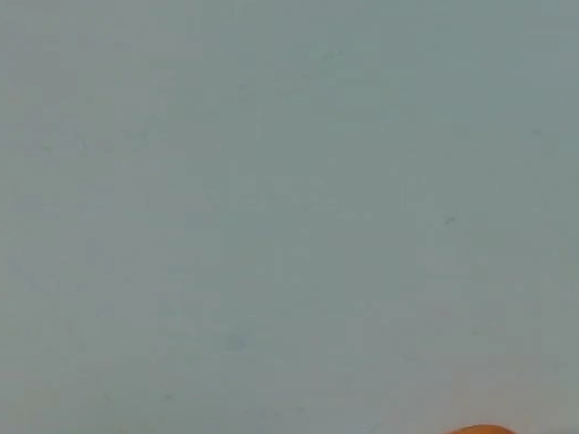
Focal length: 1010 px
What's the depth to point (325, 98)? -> approximately 55.6 centimetres
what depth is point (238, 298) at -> approximately 61.1 centimetres
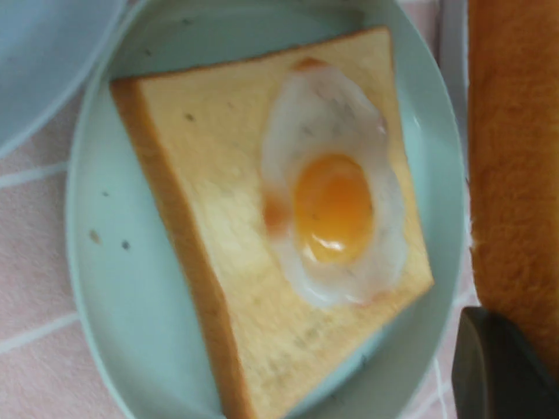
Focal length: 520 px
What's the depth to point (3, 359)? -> approximately 13.8 centimetres
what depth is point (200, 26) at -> approximately 17.4 centimetres
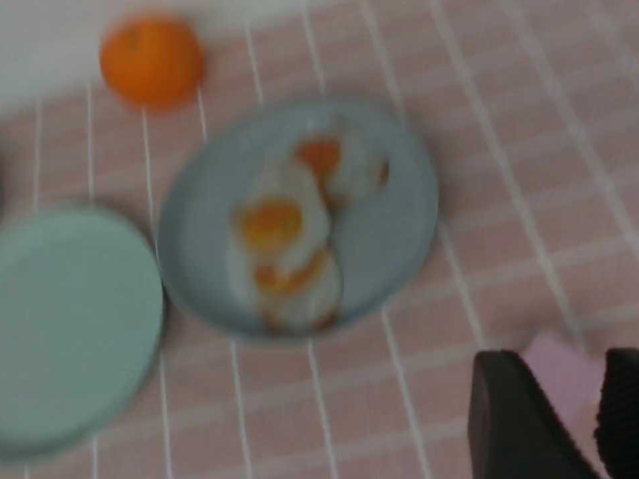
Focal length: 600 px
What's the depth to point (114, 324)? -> approximately 39.6 centimetres
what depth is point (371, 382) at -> approximately 33.6 centimetres
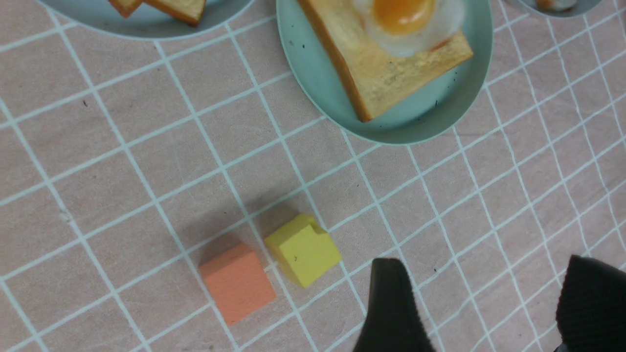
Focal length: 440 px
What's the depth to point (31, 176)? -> approximately 26.7 centimetres
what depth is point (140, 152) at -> approximately 28.9 centimetres
